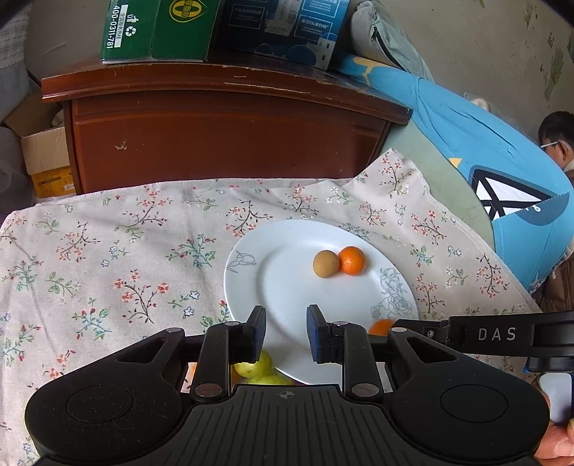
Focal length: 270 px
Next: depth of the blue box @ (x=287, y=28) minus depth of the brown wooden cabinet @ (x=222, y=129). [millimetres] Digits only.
93
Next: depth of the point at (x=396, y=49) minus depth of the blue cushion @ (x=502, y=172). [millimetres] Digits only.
118
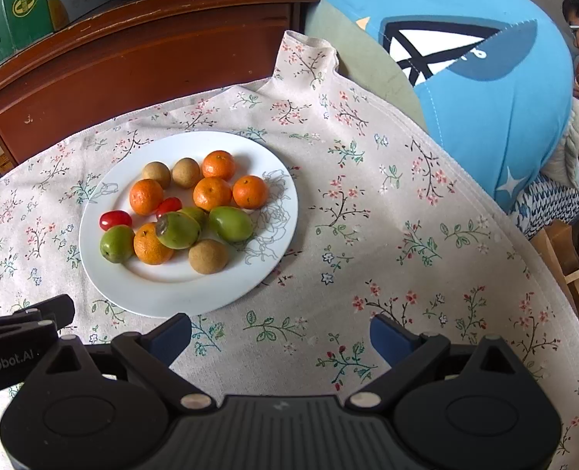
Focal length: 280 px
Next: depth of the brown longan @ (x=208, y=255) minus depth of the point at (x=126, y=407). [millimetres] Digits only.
156
